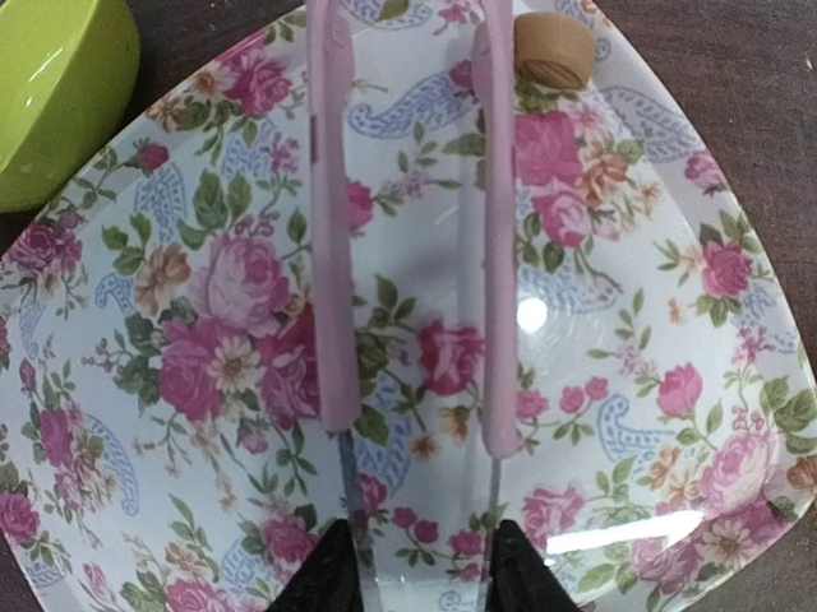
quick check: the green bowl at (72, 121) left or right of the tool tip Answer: left
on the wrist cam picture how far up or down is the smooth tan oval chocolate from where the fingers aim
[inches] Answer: 4.5 inches up
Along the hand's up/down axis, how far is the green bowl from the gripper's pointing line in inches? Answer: 4.1 inches up
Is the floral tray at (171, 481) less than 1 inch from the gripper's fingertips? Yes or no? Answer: no
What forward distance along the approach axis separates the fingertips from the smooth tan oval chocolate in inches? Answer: ~2.1 inches
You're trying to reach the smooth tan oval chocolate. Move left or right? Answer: right
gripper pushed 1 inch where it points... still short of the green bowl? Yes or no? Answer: yes
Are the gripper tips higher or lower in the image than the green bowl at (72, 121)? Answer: lower
